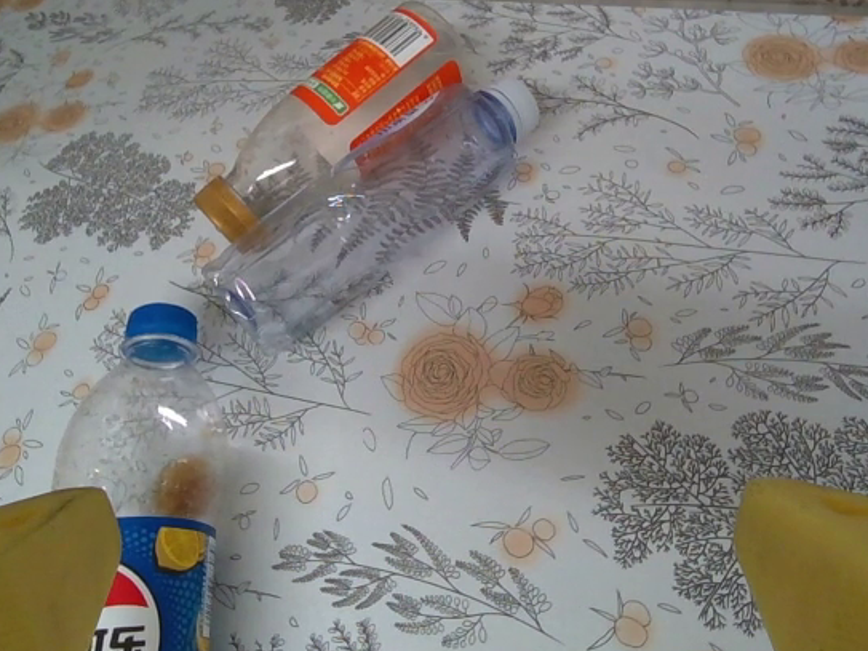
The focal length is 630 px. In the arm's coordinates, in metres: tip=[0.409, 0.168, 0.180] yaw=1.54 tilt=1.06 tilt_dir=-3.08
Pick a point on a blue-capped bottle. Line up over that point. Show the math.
Blue-capped bottle: pixel (144, 437)
Spot straight below the gripper: (495, 626)
Error right in the image: about -0.127 m
Error up in the image: about 0.064 m
Image right, in the arm's axes = (cos(yaw), sin(yaw)) = (cos(1.54), sin(1.54)) = (0.031, 1.000)
Image up, in the arm's axes = (-sin(yaw), cos(yaw)) = (-1.000, 0.031)
Move = error right * image right + error up * image up = -0.127 * (0.031, 1.000) + 0.064 * (-1.000, 0.031) = (-0.068, -0.125) m
Goal = tip + move = (0.409, 0.168) + (-0.068, -0.125) = (0.341, 0.043) m
Length of the move = sqrt((-0.068)^2 + (-0.125)^2) = 0.142 m
Lined up to begin with (within 0.02 m)? 0.142 >= 0.02, so no
